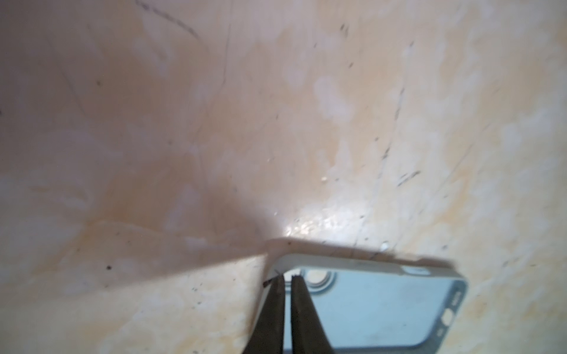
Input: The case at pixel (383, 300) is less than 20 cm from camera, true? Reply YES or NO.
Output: YES.
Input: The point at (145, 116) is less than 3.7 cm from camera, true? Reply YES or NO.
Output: NO.
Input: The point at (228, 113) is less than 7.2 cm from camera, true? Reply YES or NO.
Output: NO.
